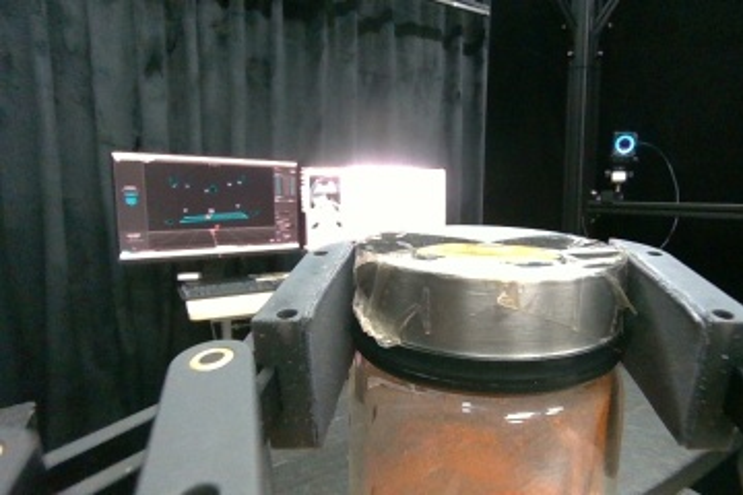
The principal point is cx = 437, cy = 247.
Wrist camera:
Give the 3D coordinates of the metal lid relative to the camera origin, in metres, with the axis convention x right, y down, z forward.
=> (0.006, 0.008, 0.075)
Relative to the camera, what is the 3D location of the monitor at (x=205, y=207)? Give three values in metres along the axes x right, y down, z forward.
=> (-0.774, -0.138, 1.487)
